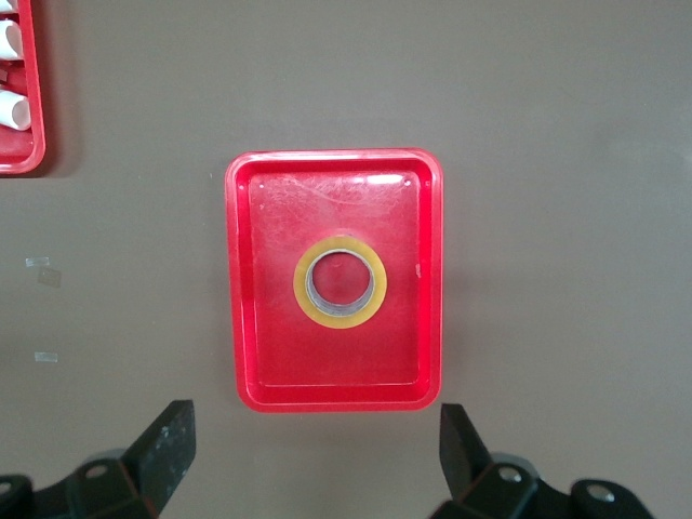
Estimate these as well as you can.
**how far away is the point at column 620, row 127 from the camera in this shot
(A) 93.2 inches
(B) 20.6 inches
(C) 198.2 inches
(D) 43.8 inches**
B

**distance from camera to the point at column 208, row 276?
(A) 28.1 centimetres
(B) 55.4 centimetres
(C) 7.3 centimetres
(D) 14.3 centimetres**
B

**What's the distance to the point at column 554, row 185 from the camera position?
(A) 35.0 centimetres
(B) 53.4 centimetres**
B

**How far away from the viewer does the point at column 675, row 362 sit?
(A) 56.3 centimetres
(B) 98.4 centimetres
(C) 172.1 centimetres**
A

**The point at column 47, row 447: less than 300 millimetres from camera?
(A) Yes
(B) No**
B

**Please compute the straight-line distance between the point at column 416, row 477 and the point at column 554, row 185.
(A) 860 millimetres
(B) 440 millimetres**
B

